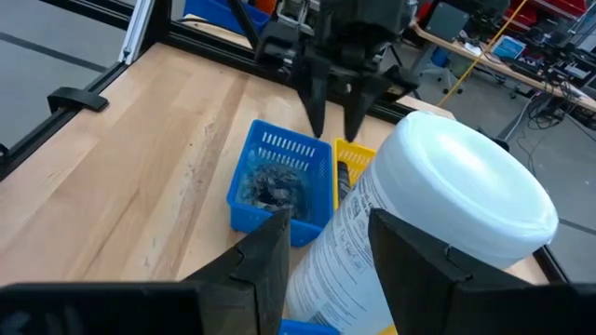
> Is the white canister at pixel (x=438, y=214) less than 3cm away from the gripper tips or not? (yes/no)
No.
